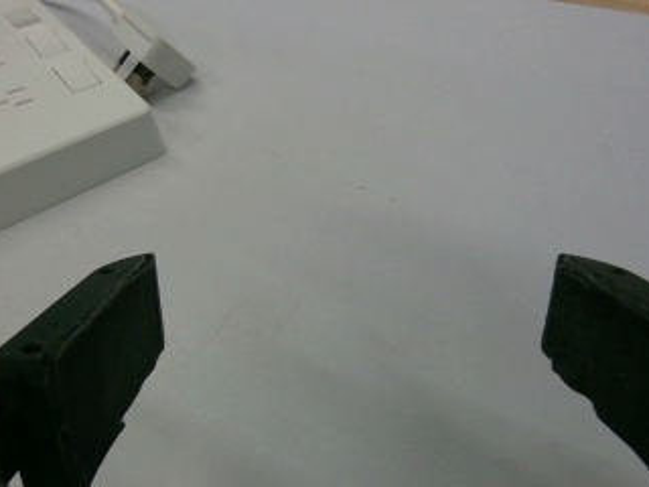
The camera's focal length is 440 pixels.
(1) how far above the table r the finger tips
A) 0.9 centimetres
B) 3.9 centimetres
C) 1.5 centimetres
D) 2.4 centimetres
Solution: B
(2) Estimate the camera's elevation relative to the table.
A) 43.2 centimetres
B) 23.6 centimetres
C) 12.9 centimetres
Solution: C
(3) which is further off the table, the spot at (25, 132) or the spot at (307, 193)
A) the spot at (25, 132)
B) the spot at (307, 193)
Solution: A
